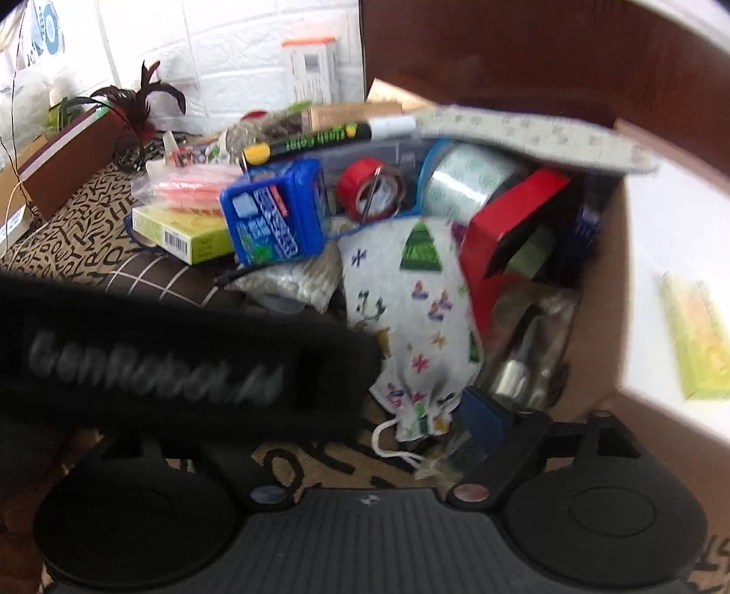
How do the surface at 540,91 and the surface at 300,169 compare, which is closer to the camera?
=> The surface at 300,169.
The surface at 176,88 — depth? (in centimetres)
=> 42.9 cm.
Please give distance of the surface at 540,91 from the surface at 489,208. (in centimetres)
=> 17.5 cm.
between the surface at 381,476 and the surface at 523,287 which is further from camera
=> The surface at 523,287.
